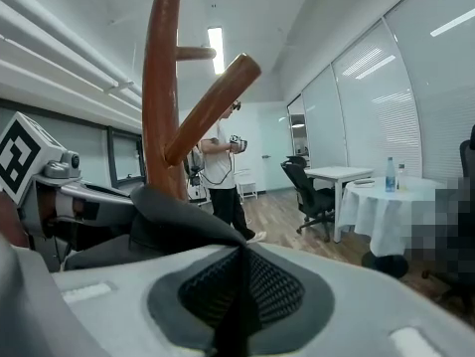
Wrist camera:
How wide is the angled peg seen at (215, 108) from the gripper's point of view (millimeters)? ~16 millimeters
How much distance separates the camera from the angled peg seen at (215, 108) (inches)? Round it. ~4 inches
